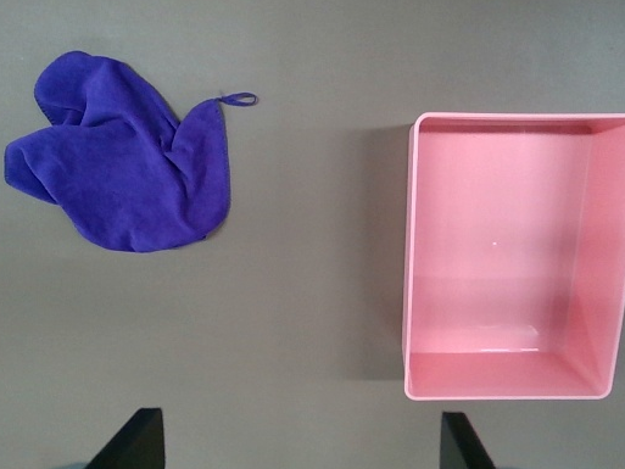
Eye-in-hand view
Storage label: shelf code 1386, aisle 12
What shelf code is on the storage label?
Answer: Shelf code 1386
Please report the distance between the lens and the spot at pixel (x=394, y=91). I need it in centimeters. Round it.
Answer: 55 cm.
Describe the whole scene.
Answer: The view looks down on a plain grey surface with a crumpled blue-purple cloth at the upper left and an empty pink rectangular bin on the right. The cloth has a small hanging loop at one corner. Two dark gripper tips poke in from the bottom edge.
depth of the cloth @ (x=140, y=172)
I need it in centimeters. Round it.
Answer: 59 cm.
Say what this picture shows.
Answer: A crumpled blue-purple cloth and an empty pink bin sit on a plain grey surface, with two dark gripper tips at the bottom edge.
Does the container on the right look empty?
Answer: Yes, there is nothing inside it.
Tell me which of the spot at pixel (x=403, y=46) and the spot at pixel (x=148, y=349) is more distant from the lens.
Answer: The spot at pixel (x=148, y=349).
